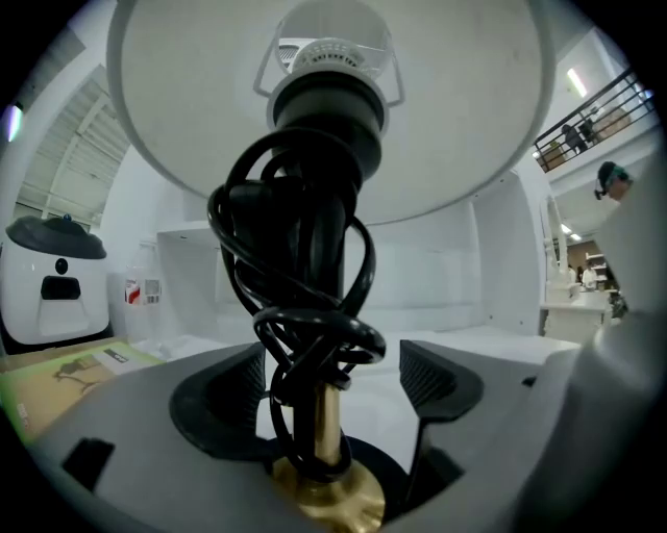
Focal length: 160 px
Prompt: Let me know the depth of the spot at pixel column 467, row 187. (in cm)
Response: 44.2 cm

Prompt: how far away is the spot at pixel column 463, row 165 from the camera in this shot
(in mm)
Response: 343 mm

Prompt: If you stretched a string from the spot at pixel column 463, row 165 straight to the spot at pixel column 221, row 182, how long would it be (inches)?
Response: 29.7 in

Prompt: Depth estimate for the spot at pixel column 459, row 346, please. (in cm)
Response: 30.7 cm

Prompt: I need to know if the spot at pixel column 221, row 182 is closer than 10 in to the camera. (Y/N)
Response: N

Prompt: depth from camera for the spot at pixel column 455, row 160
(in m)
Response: 0.335 m

